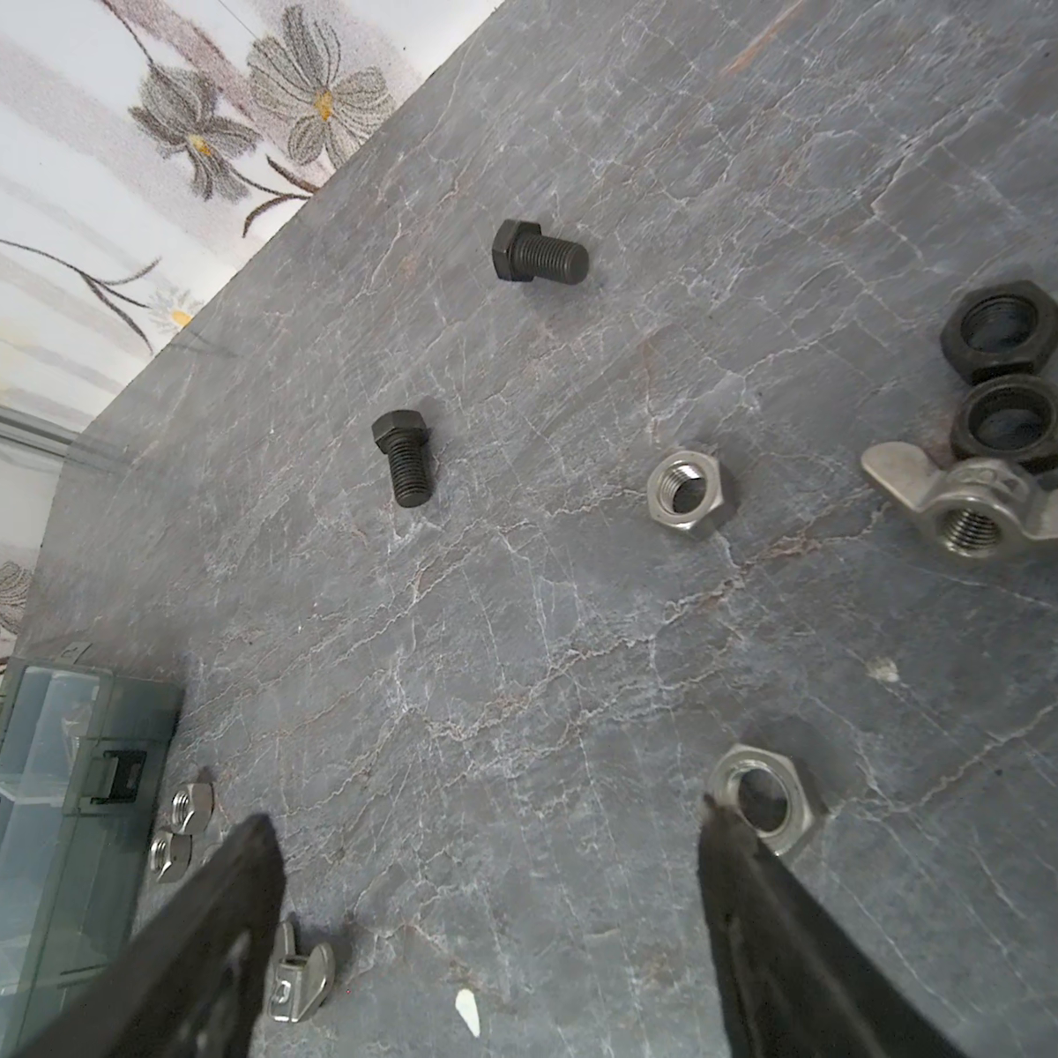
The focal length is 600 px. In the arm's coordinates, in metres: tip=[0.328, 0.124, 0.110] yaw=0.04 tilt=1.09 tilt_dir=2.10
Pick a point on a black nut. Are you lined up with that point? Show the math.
Black nut: at (1002, 332)
Where the gripper would land, going straight down: (727, 828)
Error right in the image ≈ 0.090 m
Error up in the image ≈ 0.103 m
Image right, in the arm's axes = (cos(yaw), sin(yaw)) = (cos(0.04), sin(0.04)) = (0.999, 0.040)
Image up, in the arm's axes = (-sin(yaw), cos(yaw)) = (-0.040, 0.999)
Move = error right × image right + error up × image up = 0.090 × (0.999, 0.040) + 0.103 × (-0.040, 0.999) = (0.086, 0.106) m
New position = tip + move = (0.328, 0.124) + (0.086, 0.106) = (0.414, 0.230) m
Distance to move = √(0.086² + 0.106²) = 0.136 m
Lined up (within 0.02 m)? 0.136 ≥ 0.02, so no
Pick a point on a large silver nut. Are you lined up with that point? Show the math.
Large silver nut: at (685, 482)
Where the gripper would land, going straight down: (727, 828)
Error right in the image ≈ 0.006 m (measured in the arm's xy plane; from this camera angle, the point appears left of the landing spot)
Error up in the image ≈ 0.094 m
Image right, in the arm's axes = (cos(yaw), sin(yaw)) = (cos(0.04), sin(0.04)) = (0.999, 0.040)
Image up, in the arm's axes = (-sin(yaw), cos(yaw)) = (-0.040, 0.999)
Move = error right × image right + error up × image up = 0.006 × (0.999, 0.040) + 0.094 × (-0.040, 0.999) = (0.002, 0.094) m
New position = tip + move = (0.328, 0.124) + (0.002, 0.094) = (0.330, 0.218) m
Distance to move = √(0.002² + 0.094²) = 0.094 m
Lined up (within 0.02 m)? 0.094 ≥ 0.02, so no
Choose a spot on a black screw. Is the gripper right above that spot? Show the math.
Black screw: at (403, 435)
Where the gripper would land, going straight down: (727, 828)
Error right in the image ≈ -0.116 m
Error up in the image ≈ 0.154 m
Image right, in the arm's axes = (cos(yaw), sin(yaw)) = (cos(0.04), sin(0.04)) = (0.999, 0.040)
Image up, in the arm's axes = (-sin(yaw), cos(yaw)) = (-0.040, 0.999)
Move = error right × image right + error up × image up = -0.116 × (0.999, 0.040) + 0.154 × (-0.040, 0.999) = (-0.122, 0.149) m
New position = tip + move = (0.328, 0.124) + (-0.122, 0.149) = (0.206, 0.273) m
Distance to move = √((-0.122)² + 0.149²) = 0.193 m
Lined up (within 0.02 m)? 0.193 ≥ 0.02, so no
